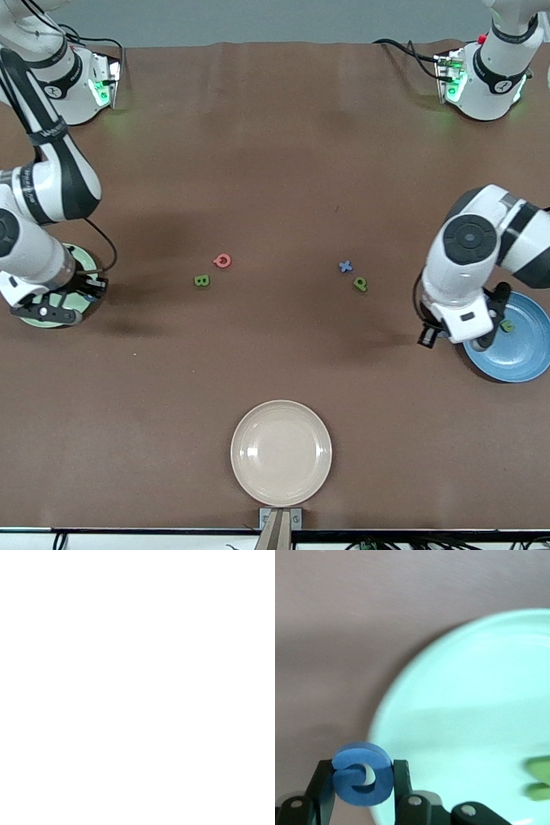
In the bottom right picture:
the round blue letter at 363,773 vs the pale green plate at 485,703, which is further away pale green plate
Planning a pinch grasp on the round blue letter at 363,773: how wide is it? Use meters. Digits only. 0.029
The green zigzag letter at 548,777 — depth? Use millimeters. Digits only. 211
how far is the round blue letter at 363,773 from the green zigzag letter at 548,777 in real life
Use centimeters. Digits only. 14.2
